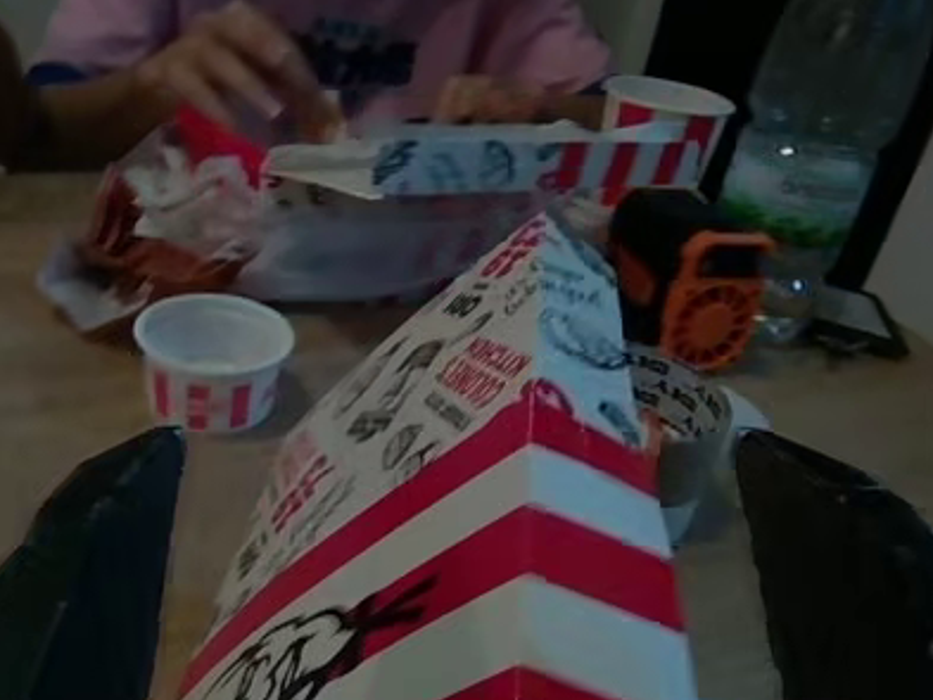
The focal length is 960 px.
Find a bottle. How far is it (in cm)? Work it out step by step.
Pixel: (839, 72)
Opposite edges: (770, 41), (908, 105)
Size in the image = √((908 - 770)² + (105 - 41)²) = 152 px
True size ≈ 8.5 cm
Distance from the camera = focal length × true size / size in the image = 960 × 8.5 / 152 = 53.7 cm
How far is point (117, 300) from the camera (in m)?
0.49
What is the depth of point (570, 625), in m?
0.14
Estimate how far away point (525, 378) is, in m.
0.19
